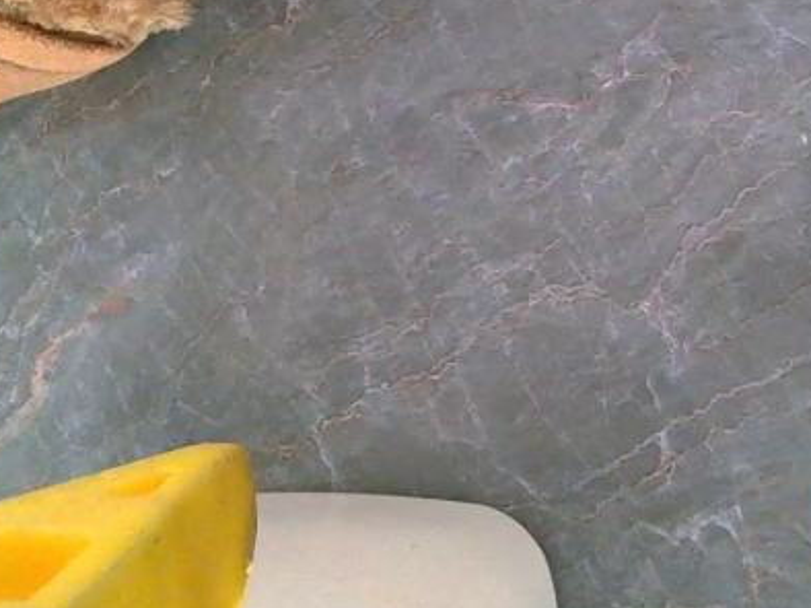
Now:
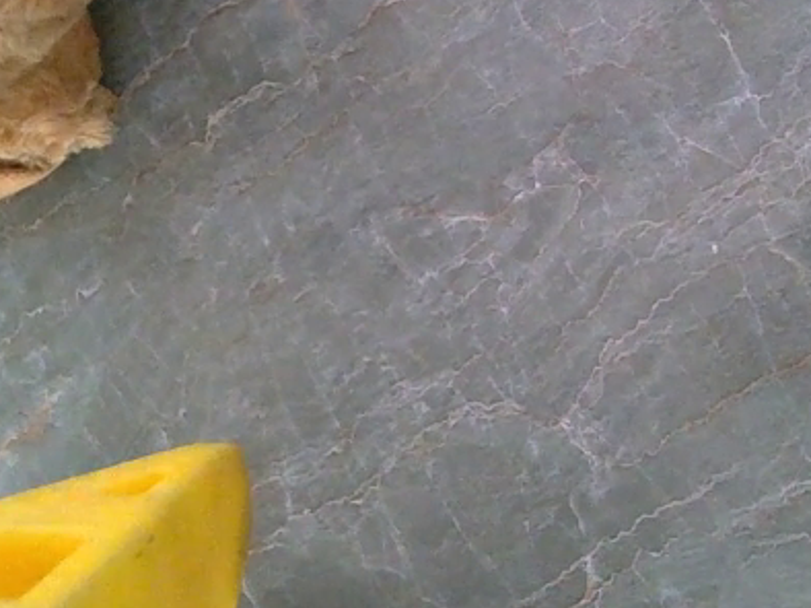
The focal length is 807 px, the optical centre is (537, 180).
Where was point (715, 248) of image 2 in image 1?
[805, 139]
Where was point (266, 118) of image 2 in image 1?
[348, 2]
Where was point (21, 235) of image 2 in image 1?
[98, 116]
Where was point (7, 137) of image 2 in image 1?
[94, 11]
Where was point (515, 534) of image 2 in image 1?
[591, 410]
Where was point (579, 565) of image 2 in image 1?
[653, 440]
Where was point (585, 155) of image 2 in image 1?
[676, 44]
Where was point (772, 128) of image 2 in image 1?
out of view
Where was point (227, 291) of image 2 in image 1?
[307, 173]
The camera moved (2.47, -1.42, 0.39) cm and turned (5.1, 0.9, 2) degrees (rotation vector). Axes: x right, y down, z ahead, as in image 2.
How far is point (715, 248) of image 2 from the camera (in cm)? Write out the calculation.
Match in image 1: (805, 139)
Lens distortion: small
Without the rotation = (805, 139) rotated by (-5.1, -0.9, -2) degrees = (790, 202)
Shift in x = 790 - 715 = 75 px
Pixels from centre = 790 - 537 = 253 px
Depth = (focal length * move right - pixels from centre * move ahead) / shift = (807 * 2.47 - 253 * 0.39) / 75 = (1993.29 - 98.67) / 75 = 1894.62 / 75 = 25.3 cm
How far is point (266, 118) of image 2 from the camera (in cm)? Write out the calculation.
Match in image 1: (348, 2)
Lens distortion: small
Without the rotation = (348, 2) rotated by (-5.1, -0.9, -2) degrees = (333, 82)
Shift in x = 333 - 266 = 67 px
Pixels from centre = 333 - 537 = -204 px
Depth = (focal length * move right - pixels from centre * move ahead) / shift = (807 * 2.47 - (-204) * 0.39) / 67 = (1993.29 - (-79.56)) / 67 = 2072.85 / 67 = 30.9 cm
